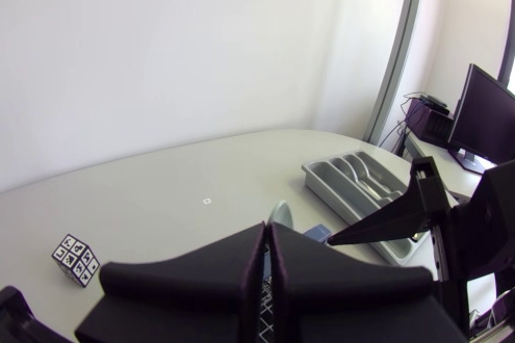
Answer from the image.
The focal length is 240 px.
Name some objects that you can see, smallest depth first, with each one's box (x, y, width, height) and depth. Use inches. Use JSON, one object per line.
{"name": "blue object", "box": [304, 225, 28, 18], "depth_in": 9.0}
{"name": "gray cutlery tray", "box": [302, 151, 122, 114], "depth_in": 22.9}

